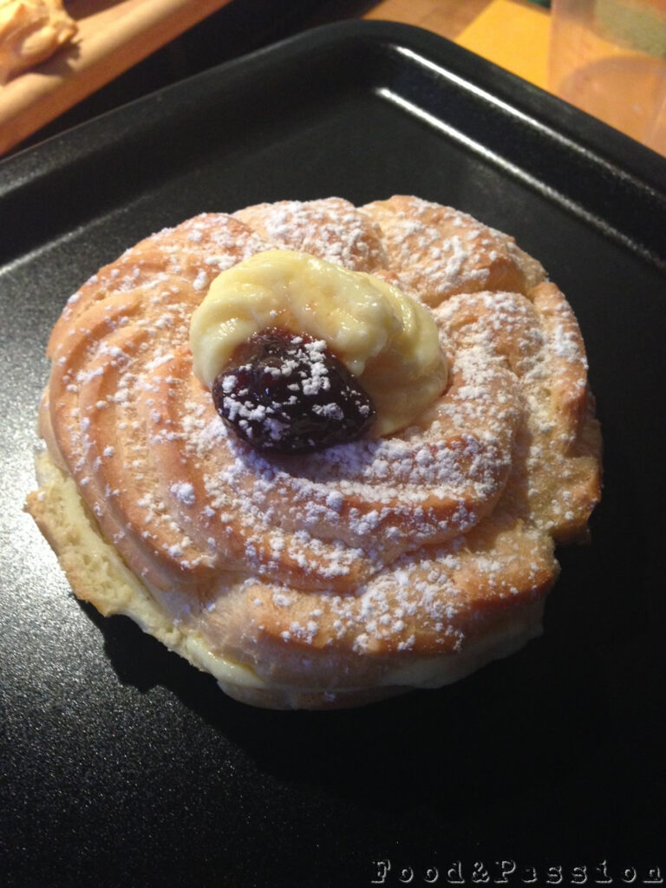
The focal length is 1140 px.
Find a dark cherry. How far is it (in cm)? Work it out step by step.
Pixel: (290, 395)
Edge pixels: (219, 374), (374, 416)
Size in the image = sqrt((374 - 219)**2 + (416 - 374)**2) = 161 px
Actual size ~ 2.6 cm
Depth = focal length * actual size / size in the image = 1140 * 2.6 / 161 = 18.4 cm
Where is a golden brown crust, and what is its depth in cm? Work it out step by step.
Pixel: (335, 512)
Edge pixels: (50, 454), (597, 468)
Size in the image = sqrt((597 - 50)**2 + (468 - 454)**2) = 547 px
Actual size ~ 9.3 cm
Depth = focal length * actual size / size in the image = 1140 * 9.3 / 547 = 19.4 cm
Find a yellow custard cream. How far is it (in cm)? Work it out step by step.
Pixel: (332, 319)
Edge pixels: (210, 290), (446, 365)
Size in the image = sqrt((446 - 210)**2 + (365 - 290)**2) = 248 px
Actual size ~ 4.1 cm
Depth = focal length * actual size / size in the image = 1140 * 4.1 / 248 = 18.8 cm
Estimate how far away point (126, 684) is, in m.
0.21
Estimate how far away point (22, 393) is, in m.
0.25
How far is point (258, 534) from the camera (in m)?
0.19
